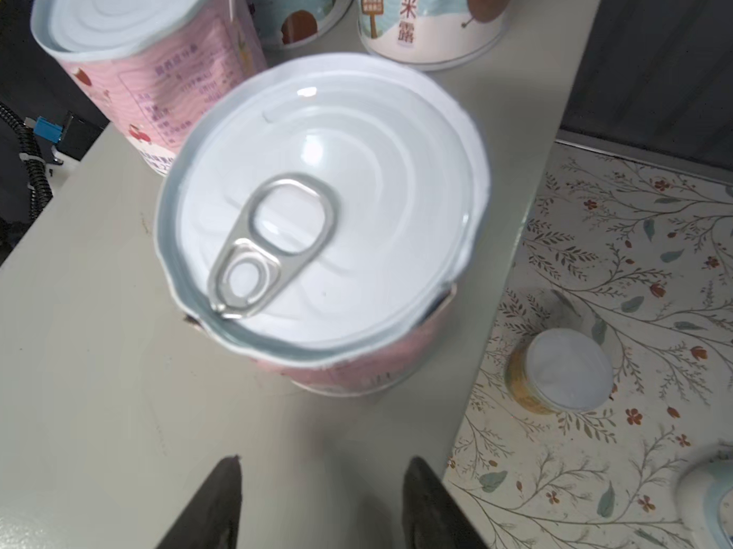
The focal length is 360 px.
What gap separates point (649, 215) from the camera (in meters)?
0.522

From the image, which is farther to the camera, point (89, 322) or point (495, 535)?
point (495, 535)

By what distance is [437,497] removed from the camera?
0.267 feet

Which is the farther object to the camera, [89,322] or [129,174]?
[129,174]

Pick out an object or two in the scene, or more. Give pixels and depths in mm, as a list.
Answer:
- yellow-sided can [558, 371]: 374 mm
- pink can [323, 213]: 81 mm

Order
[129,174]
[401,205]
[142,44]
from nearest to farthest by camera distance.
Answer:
[401,205]
[142,44]
[129,174]

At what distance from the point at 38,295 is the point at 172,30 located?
12.4 centimetres

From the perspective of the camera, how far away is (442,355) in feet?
0.409

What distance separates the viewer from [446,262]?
0.241 feet

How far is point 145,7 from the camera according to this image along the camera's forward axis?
11.3cm

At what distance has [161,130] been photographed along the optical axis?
0.130 m

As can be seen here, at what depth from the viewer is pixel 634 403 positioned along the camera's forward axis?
440 mm

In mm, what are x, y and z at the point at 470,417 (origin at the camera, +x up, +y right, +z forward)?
(-160, 120, 441)

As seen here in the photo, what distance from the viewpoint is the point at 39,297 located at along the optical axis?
14.2cm

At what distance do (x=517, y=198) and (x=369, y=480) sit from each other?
0.359 ft

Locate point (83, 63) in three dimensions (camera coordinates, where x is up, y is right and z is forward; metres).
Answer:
(0.064, -0.092, 0.105)

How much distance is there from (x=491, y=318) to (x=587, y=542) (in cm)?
40.2

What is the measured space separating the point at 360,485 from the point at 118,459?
87 mm
